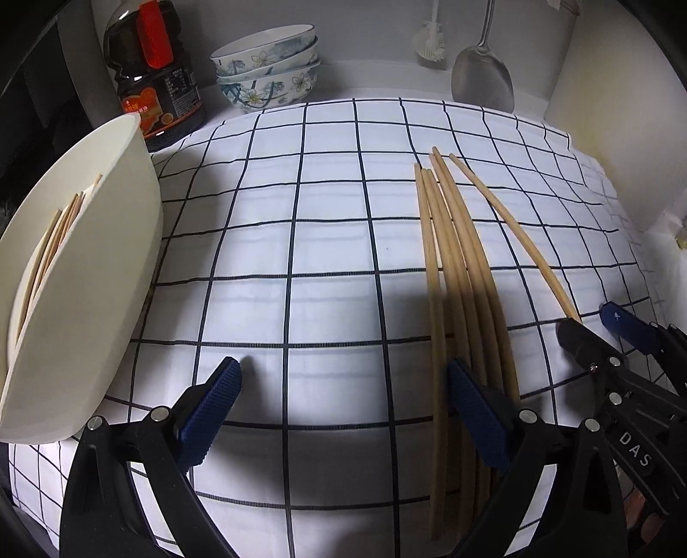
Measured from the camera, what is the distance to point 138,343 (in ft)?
0.40

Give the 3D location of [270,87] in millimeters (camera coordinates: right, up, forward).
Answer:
(-72, 197, 198)

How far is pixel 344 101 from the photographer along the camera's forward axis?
21.5cm

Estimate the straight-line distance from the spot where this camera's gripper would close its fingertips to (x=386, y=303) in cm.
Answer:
3.5

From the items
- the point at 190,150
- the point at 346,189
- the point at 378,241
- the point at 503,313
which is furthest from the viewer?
the point at 190,150

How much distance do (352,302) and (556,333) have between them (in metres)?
0.13

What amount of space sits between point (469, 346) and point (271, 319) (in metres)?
0.10

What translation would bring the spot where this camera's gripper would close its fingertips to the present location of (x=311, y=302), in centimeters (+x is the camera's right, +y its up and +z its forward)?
(-1.6, 2.7, 0.4)

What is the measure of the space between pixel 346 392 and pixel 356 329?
31mm

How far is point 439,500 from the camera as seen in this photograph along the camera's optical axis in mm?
84

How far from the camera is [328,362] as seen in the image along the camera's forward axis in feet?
0.39

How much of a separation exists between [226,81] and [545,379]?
35.8 cm

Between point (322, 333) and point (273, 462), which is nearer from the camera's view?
point (273, 462)

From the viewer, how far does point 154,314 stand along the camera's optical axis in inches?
5.12

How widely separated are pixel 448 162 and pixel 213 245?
19.6cm

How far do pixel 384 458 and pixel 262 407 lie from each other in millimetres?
59

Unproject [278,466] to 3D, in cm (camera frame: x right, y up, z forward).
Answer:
(-2.9, -7.9, 9.4)

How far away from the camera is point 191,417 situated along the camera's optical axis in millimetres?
67

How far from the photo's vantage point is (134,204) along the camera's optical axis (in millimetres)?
103

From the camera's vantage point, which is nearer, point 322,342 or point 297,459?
point 297,459

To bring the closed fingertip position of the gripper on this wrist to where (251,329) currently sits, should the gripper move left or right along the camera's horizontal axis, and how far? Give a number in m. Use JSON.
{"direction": "left", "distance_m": 0.046}

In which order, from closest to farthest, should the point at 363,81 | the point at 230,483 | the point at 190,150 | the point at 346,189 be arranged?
the point at 230,483 → the point at 346,189 → the point at 190,150 → the point at 363,81

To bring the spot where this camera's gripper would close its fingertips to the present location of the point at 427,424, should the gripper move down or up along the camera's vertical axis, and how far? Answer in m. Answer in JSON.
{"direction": "down", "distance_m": 0.028}

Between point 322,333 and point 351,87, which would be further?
point 351,87

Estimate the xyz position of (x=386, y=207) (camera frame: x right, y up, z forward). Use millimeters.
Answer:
(28, 53, 167)

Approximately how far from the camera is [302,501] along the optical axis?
8.6 centimetres

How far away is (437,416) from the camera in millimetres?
105
